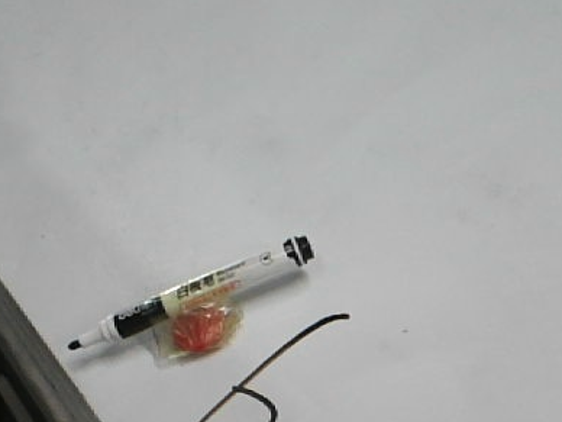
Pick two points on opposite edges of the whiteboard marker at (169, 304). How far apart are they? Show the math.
Physical size ≈ 14.3 cm
Endpoints: (68, 346), (309, 247)
Size in the image = sqrt((309 - 68)^2 + (346 - 247)^2) = 261 px
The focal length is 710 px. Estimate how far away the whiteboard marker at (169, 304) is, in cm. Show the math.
Depth = focal length * physical size / size in the image = 710 * 14.3 / 261 = 38.9 cm
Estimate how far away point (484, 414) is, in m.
0.30
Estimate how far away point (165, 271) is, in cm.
41.0
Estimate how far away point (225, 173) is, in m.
0.44
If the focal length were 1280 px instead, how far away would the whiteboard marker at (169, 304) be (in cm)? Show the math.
Depth = focal length * physical size / size in the image = 1280 * 14.3 / 261 = 70.1 cm
